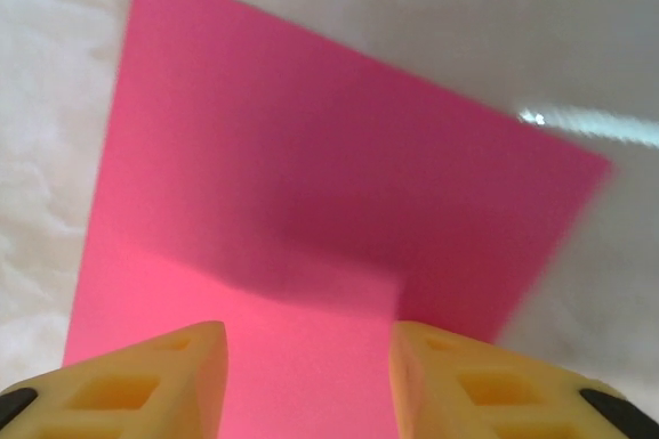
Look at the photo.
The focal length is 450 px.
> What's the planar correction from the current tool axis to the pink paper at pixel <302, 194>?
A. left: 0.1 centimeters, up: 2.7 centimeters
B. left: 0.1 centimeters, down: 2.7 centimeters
A
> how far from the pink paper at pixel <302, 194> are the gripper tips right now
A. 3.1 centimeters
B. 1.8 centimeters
A
